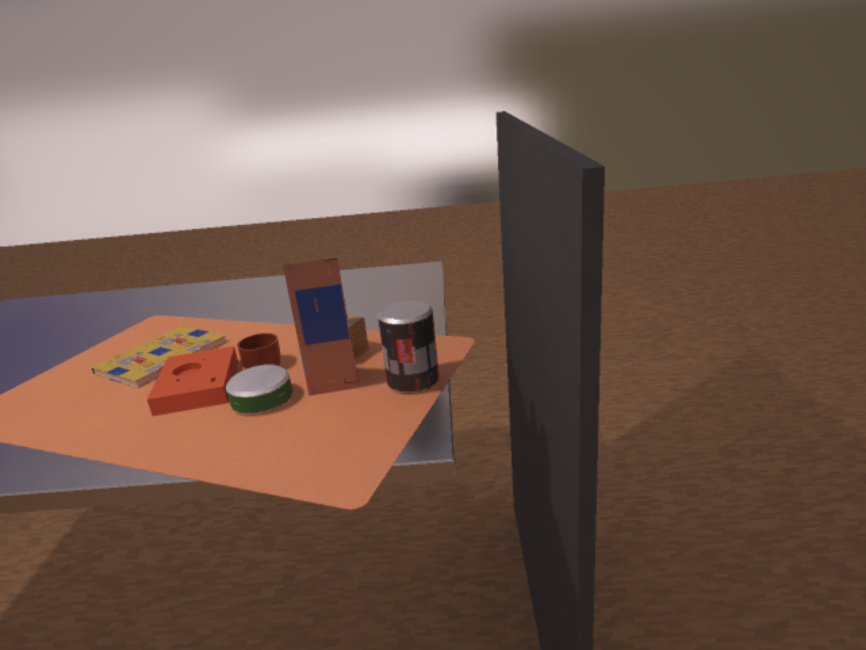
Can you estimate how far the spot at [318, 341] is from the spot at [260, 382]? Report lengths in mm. around 96 millimeters
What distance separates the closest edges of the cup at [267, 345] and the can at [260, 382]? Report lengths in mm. around 33 millimeters
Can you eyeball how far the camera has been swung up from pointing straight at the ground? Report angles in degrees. around 67 deg
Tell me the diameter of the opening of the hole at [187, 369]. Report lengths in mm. around 42 millimeters
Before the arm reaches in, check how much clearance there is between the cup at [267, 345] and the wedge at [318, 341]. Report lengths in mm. around 62 millimeters
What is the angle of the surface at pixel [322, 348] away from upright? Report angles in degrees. around 0 deg
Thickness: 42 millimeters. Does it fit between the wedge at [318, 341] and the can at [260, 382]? nope
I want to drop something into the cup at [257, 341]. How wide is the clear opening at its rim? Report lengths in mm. around 56 millimeters
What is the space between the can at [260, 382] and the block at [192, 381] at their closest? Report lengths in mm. around 6 millimeters
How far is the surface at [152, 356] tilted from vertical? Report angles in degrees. around 90 deg
